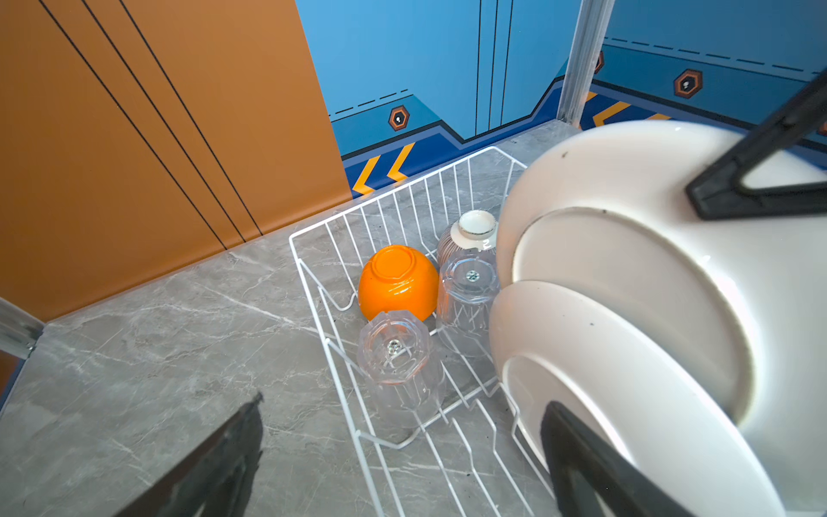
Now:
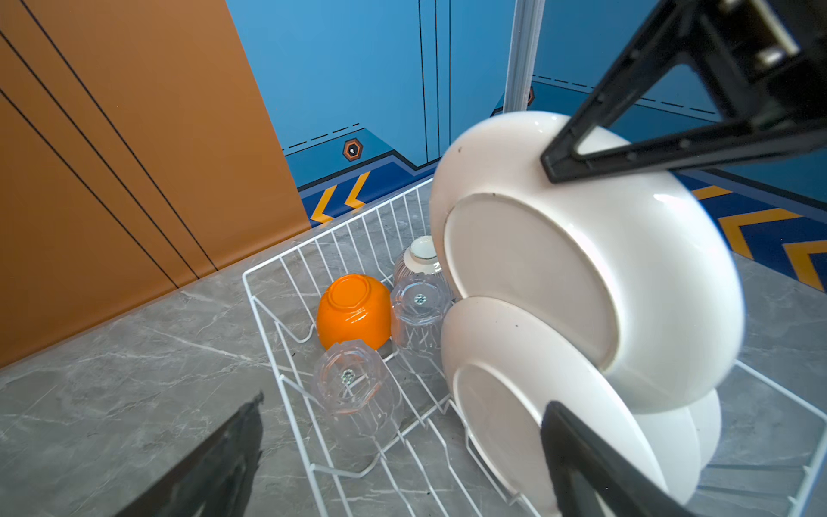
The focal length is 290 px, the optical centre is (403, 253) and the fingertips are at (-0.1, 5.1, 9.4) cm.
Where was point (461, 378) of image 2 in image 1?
[512, 368]
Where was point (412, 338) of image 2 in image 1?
[460, 316]
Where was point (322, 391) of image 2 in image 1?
[368, 358]
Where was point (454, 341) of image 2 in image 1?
[505, 328]
